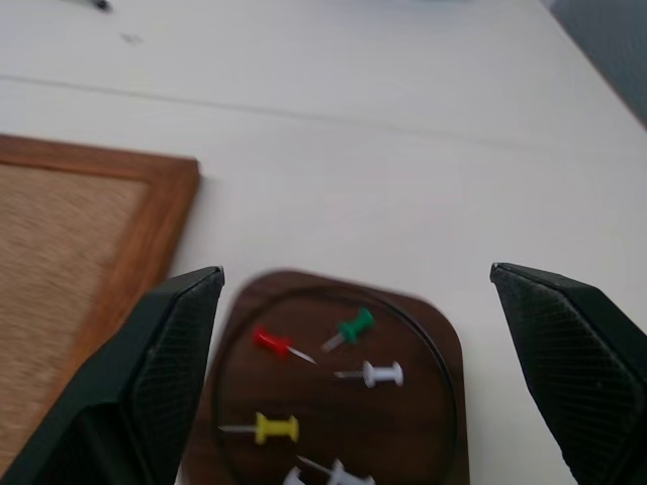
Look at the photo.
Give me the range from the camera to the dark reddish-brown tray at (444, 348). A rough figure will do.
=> 16 cm, roughly.
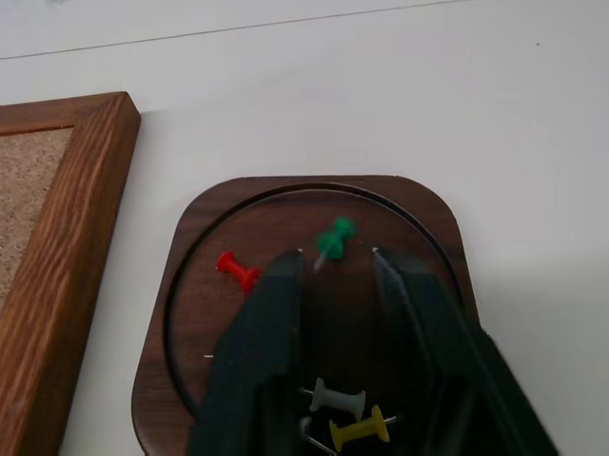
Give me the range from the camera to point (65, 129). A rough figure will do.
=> 16 cm, roughly.
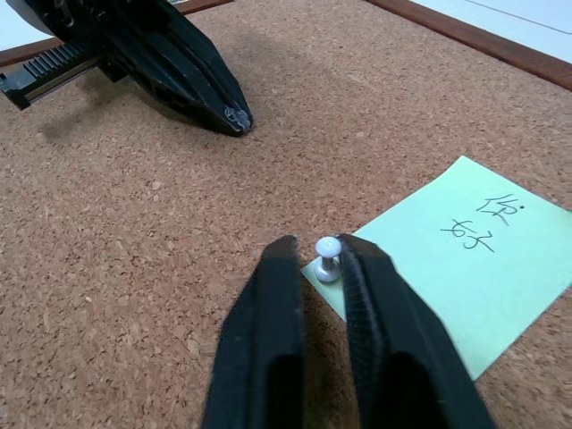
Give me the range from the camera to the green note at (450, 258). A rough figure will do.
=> 11 cm, roughly.
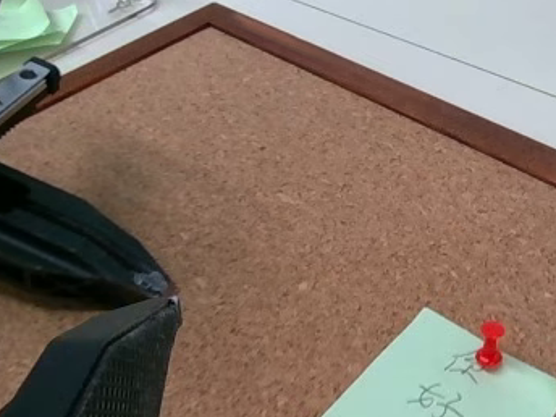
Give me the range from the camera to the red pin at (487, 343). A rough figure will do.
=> 18 cm, roughly.
